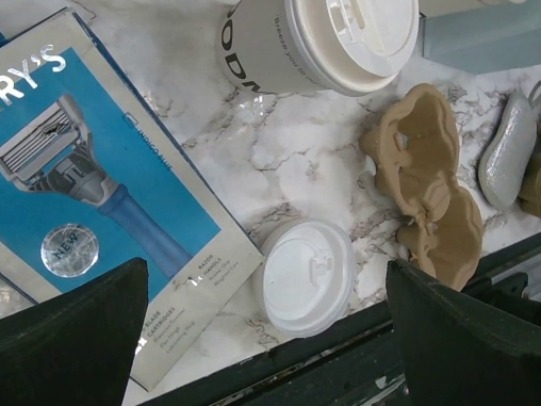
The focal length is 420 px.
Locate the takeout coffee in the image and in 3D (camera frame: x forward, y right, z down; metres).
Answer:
[325,22], at (0.198, 0.026, -0.085)

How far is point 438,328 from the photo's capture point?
3.83 inches

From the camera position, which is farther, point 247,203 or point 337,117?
point 337,117

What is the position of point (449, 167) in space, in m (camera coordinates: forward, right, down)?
(0.400, 0.175, -0.034)

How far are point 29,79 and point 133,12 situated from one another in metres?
0.087

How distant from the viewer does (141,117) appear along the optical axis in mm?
239

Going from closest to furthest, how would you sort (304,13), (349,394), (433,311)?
(433,311) → (304,13) → (349,394)

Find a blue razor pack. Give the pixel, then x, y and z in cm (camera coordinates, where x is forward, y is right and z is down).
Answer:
(70, 177), at (22.2, -10.5, -1.3)

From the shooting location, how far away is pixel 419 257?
0.385 m

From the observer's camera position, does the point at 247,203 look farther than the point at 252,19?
Yes

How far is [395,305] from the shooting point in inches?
5.33

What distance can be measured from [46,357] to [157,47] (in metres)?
0.231

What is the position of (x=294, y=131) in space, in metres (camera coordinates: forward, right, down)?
(0.341, 0.020, -0.058)

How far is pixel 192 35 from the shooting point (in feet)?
0.937

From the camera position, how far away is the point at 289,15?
0.204 metres

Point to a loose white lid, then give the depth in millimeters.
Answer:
[309,276], 335 millimeters

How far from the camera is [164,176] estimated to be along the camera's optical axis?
9.83 inches

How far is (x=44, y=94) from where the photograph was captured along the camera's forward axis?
0.694ft

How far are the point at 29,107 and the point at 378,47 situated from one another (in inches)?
7.10

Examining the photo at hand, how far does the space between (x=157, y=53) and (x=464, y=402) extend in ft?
0.855
